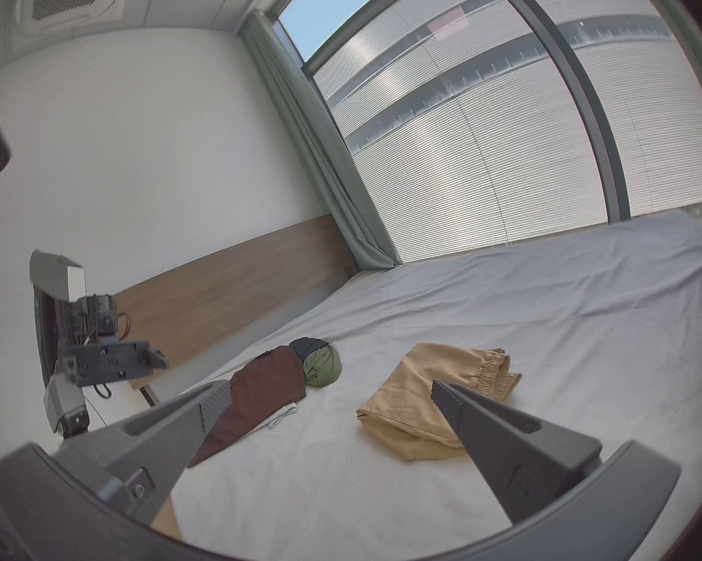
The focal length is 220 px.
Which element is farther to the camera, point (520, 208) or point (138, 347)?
point (520, 208)

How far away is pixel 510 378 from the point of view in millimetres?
294

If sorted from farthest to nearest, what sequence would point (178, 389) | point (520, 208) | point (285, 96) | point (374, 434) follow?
point (285, 96) > point (520, 208) > point (178, 389) > point (374, 434)

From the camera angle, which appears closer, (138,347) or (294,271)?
(138,347)

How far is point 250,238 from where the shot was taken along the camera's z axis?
1092 mm

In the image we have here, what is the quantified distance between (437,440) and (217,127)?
167.2cm

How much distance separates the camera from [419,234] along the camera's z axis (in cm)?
130.8

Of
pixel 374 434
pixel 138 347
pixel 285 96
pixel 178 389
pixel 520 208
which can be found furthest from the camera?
pixel 285 96

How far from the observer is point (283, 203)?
1.28 metres

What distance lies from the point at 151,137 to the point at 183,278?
2.685 feet

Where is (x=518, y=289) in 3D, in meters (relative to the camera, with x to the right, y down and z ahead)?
(0.523, 0.029, 0.591)

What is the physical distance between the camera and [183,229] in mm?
843

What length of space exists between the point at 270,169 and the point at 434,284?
1186 mm

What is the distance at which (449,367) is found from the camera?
38.4 cm

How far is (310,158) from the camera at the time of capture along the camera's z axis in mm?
1325

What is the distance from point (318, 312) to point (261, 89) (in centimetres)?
174.7

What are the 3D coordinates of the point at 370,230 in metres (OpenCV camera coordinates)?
(0.133, -0.326, 1.399)

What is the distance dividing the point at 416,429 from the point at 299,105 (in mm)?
1772

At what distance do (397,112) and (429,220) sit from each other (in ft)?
2.21

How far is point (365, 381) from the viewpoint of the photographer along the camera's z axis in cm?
50.2

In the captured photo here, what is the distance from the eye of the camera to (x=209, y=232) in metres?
0.94

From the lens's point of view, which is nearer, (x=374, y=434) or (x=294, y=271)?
(x=374, y=434)

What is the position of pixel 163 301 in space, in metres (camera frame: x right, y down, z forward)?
(-0.794, 0.095, 0.728)
